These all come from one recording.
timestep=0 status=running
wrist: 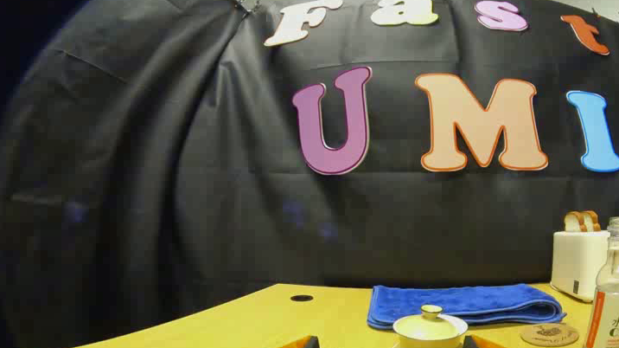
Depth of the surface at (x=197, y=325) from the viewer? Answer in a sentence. Along the camera's viewing axis, the surface at (x=197, y=325) is 14.7 inches out.
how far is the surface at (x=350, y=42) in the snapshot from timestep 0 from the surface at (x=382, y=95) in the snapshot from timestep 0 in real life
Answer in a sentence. Measured point to point, the surface at (x=382, y=95) in the snapshot from timestep 0 and the surface at (x=350, y=42) in the snapshot from timestep 0 are 11.1 inches apart.
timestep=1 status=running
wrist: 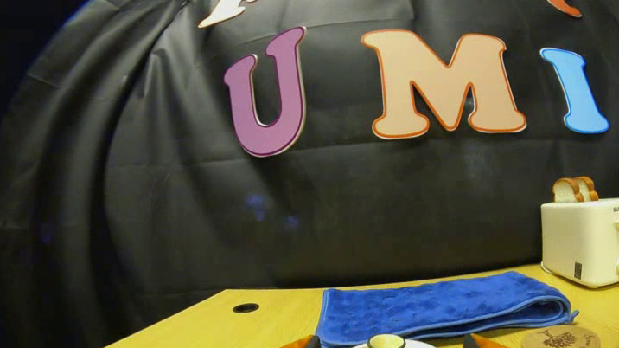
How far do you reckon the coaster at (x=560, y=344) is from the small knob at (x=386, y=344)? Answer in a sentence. The distance separating the coaster at (x=560, y=344) and the small knob at (x=386, y=344) is roughly 8.0 inches.
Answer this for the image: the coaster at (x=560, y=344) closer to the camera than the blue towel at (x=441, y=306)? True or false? True
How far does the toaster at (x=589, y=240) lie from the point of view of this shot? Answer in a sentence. From the viewpoint of this photo, the toaster at (x=589, y=240) is 9.8 inches away.
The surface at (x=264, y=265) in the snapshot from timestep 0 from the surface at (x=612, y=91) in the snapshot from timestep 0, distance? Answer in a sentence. The vector from the surface at (x=264, y=265) in the snapshot from timestep 0 to the surface at (x=612, y=91) in the snapshot from timestep 0 has a length of 52.2 inches.
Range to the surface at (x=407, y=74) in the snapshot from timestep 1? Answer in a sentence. The distance from the camera to the surface at (x=407, y=74) in the snapshot from timestep 1 is 21.6 inches.
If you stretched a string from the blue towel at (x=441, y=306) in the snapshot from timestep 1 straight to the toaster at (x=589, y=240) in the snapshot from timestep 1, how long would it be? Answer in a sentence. The direct distance between the blue towel at (x=441, y=306) in the snapshot from timestep 1 and the toaster at (x=589, y=240) in the snapshot from timestep 1 works out to 10.7 inches.
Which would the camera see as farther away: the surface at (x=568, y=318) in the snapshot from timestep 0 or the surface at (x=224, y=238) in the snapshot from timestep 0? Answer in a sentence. Checking the surface at (x=568, y=318) in the snapshot from timestep 0 against the surface at (x=224, y=238) in the snapshot from timestep 0, the farther from the camera turns out to be the surface at (x=224, y=238) in the snapshot from timestep 0.
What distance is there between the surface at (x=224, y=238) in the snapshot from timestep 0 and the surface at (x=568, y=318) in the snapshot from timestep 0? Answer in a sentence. Measured in 3D, the distance from the surface at (x=224, y=238) in the snapshot from timestep 0 to the surface at (x=568, y=318) in the snapshot from timestep 0 is 32.8 inches.
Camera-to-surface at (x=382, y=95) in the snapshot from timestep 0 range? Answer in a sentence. Looking through the camera, the surface at (x=382, y=95) in the snapshot from timestep 0 is about 28.9 inches away.
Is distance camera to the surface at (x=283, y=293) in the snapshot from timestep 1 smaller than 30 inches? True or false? True
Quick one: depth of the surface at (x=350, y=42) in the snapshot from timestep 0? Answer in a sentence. From the lens, the surface at (x=350, y=42) in the snapshot from timestep 0 is about 32.8 inches away.
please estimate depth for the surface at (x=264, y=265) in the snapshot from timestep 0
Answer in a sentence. The distance between the camera and the surface at (x=264, y=265) in the snapshot from timestep 0 comes out to 30.3 inches.
